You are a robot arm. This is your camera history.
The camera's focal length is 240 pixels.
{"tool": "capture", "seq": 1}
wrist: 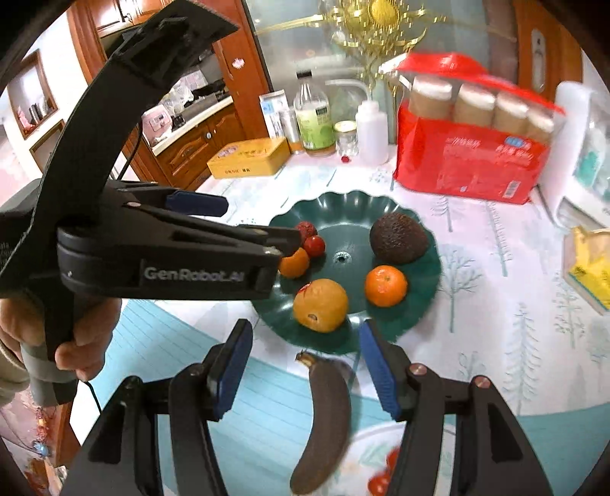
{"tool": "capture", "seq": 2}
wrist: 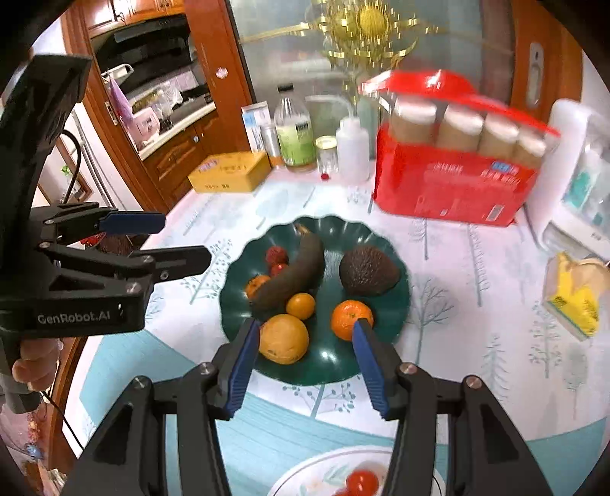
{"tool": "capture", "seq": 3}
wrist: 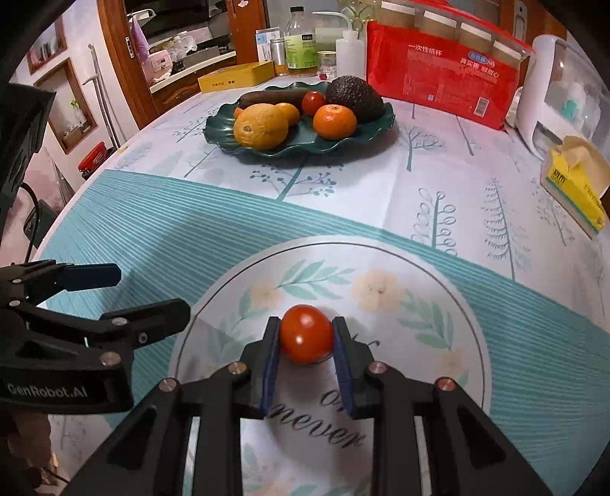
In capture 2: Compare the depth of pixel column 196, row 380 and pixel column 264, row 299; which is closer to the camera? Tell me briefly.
Should be pixel column 196, row 380.

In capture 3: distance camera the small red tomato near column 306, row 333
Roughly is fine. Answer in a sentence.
The small red tomato near column 306, row 333 sits about 106 mm away.

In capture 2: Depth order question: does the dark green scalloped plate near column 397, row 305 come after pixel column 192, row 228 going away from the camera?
no

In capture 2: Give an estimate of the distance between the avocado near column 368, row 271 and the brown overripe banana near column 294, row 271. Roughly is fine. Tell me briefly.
Roughly 86 mm in a straight line.

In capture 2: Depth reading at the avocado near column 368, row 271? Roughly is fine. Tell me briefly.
Roughly 253 mm.

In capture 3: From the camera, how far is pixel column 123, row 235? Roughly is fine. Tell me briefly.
Roughly 188 mm.

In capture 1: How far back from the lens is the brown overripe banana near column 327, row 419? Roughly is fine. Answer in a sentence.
Its depth is about 170 mm.

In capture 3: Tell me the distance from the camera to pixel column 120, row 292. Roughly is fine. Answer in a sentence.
I'd say 152 mm.

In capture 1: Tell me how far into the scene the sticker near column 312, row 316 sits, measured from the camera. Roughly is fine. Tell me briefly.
220 mm, roughly.

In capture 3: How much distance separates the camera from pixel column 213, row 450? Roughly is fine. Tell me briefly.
Roughly 40 mm.

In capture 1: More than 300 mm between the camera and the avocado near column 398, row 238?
no

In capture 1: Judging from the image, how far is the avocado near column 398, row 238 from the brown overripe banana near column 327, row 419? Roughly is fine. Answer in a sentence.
They're about 198 mm apart.

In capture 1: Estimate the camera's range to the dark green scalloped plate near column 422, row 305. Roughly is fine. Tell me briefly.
Looks like 220 mm.

